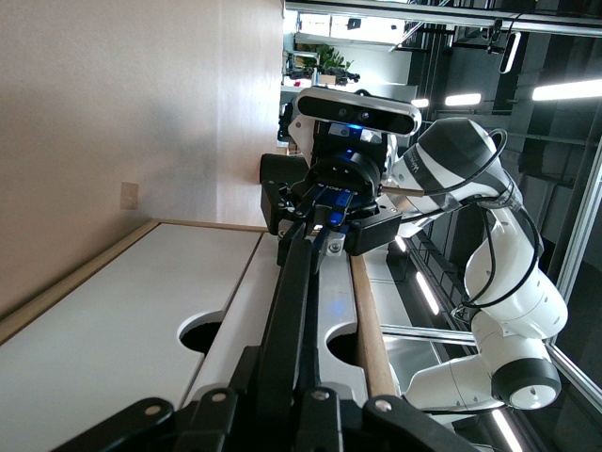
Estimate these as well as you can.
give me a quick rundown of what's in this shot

A sideways view of a white robot arm with a black gripper and a camera next to white cabinet fronts with round cutouts and a wood-toned surface, in an industrial-looking room with strip lights.

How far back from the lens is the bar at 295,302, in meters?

About 0.165 m.

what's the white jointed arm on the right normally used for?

Moving and handling objects automatically

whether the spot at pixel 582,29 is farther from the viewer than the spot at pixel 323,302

Yes.

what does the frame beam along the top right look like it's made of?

Metal, probably aluminium

